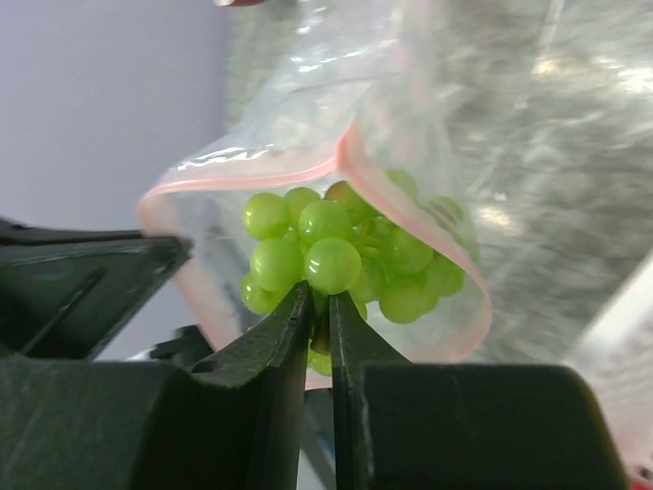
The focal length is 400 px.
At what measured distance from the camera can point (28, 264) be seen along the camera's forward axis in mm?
169

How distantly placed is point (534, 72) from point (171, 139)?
0.575 metres

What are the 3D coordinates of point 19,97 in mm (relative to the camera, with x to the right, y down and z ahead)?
(-421, -194, 530)

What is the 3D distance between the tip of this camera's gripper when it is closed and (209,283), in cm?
7.9

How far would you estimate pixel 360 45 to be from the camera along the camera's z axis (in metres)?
0.329

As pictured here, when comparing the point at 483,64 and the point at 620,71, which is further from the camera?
the point at 483,64

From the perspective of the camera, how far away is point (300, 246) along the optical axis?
5.94 inches

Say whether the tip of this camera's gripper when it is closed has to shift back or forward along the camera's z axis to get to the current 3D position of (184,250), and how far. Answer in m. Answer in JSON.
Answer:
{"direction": "forward", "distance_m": 0.033}

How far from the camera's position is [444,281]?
6.11 inches

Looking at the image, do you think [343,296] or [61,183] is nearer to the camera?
[343,296]

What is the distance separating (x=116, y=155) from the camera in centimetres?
62.1

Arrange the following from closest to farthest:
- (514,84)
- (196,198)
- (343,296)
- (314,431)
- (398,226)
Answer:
(343,296) → (398,226) → (196,198) → (514,84) → (314,431)

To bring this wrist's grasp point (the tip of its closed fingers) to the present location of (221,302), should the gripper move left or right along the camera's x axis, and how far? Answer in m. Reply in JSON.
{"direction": "left", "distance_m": 0.054}

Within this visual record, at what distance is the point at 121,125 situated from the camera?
0.605m

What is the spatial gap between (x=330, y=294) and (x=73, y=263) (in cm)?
12.0

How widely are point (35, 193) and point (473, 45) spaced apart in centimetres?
63.0

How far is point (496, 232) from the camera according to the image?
0.254 metres

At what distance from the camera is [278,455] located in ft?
0.253

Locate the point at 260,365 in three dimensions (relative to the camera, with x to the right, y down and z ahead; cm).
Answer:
(-1.4, 2.3, 7.5)

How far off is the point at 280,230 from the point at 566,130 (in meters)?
0.165

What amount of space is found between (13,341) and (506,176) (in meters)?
0.267

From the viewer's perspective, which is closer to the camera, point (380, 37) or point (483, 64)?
point (483, 64)

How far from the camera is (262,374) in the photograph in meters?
0.069

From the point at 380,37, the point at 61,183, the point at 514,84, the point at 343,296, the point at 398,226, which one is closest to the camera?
the point at 343,296

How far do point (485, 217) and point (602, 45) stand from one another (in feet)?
0.358

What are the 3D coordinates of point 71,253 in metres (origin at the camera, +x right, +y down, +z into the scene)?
(-0.113, 0.005, 0.171)

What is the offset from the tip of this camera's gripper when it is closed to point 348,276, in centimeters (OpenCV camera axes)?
(1.0, -0.8, -1.9)
